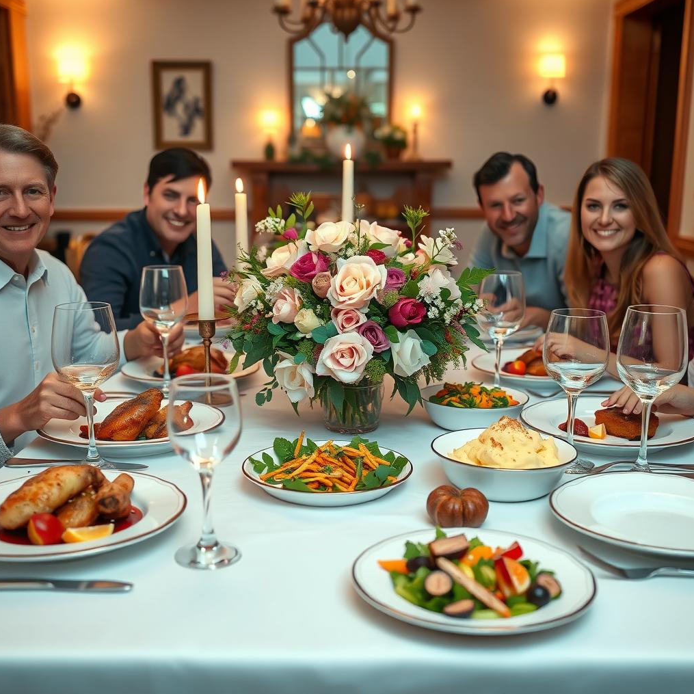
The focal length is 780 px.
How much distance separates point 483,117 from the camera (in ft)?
20.1

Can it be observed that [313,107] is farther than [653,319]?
Yes

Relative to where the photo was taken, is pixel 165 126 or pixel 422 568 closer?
pixel 422 568

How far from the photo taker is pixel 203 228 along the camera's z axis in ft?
4.67

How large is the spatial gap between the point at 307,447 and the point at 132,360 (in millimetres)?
930

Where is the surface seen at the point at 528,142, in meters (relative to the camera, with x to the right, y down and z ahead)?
(1.44, -1.62, 6.16)

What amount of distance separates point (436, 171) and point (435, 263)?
5.01m

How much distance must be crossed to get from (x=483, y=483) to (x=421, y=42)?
5.52m

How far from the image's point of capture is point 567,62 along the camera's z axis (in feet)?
19.8

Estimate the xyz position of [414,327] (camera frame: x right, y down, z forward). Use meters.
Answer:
(0.12, -0.03, 1.34)

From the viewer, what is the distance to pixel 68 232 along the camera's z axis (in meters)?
6.25

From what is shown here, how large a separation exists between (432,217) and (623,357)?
5.23m

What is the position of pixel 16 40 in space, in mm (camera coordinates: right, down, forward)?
(-2481, -2301, 5834)

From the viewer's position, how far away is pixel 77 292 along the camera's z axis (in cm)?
207

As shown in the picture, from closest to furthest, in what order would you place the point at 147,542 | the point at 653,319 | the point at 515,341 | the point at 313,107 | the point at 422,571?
the point at 422,571
the point at 147,542
the point at 653,319
the point at 515,341
the point at 313,107

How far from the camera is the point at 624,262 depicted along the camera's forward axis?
2.32m

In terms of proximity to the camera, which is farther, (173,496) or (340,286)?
(340,286)

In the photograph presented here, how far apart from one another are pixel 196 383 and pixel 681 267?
1744mm

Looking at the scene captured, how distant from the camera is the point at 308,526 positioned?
1.03 metres

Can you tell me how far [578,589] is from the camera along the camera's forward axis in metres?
0.81

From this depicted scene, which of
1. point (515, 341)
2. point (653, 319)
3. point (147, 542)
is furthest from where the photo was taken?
point (515, 341)

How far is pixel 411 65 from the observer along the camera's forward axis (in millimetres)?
6023

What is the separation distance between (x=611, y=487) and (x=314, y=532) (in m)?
0.43
